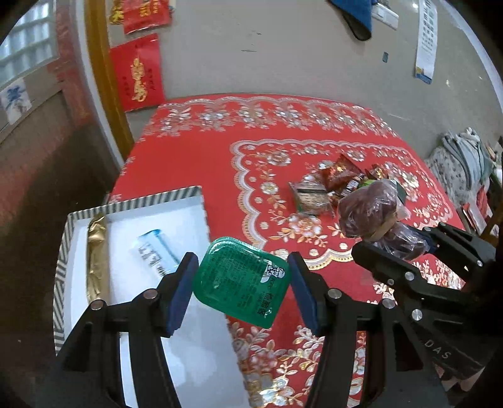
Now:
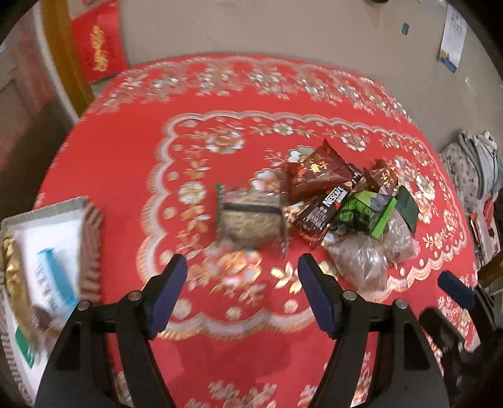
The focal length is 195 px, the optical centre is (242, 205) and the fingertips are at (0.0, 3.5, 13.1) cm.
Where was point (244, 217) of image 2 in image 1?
[310, 195]
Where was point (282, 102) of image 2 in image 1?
[305, 132]
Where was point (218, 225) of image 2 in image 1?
[296, 201]
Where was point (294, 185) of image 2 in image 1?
[329, 180]
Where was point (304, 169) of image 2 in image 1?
[334, 170]
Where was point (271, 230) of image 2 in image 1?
[326, 201]
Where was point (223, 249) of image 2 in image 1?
[298, 217]
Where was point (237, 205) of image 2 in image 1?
[304, 189]
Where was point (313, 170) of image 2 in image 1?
[339, 170]
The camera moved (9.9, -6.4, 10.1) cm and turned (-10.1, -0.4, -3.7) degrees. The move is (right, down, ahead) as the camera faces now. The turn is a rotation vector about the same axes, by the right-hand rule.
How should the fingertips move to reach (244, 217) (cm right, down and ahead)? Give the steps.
In image 1: (310, 195)
Lens distortion: small
Corrected for the turn = (310, 195) rotated by (10.1, 0.4, 3.7) degrees = (315, 164)
Parallax in x = 315 - 244 = 71 px
Pixels from centre = 315 - 242 = 73 px
Depth = (focal length * move right - pixels from centre * move ahead) / parallax = (195 * 9.9 - 73 * 10.1) / 71 = (1930.5 - 737.3) / 71 = 1193.2 / 71 = 16.8 cm
Right of the camera = (x - centre x) * depth / focal length = (244 - 242) * 16.8 / 195 = 0.2 cm
Down from the camera = (y - centre y) * depth / focal length = (217 - 205) * 16.8 / 195 = 1.0 cm
From the fingertips = (right, down, depth) - fingertips = (0.2, 1.0, 16.8) - (0.0, 3.5, 13.1) = (0.2, -2.5, 3.7) cm
Between the fingers? no
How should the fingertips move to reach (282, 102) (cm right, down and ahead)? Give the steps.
In image 1: (305, 132)
Lens distortion: too large to triangulate
Depth: about 28.7 cm
Right of the camera: about 6.8 cm
Down from the camera: about -17.4 cm
From the fingertips = (right, down, depth) - fingertips = (6.8, -17.4, 28.7) - (0.0, 3.5, 13.1) = (6.8, -20.9, 15.6) cm
Between the fingers? no
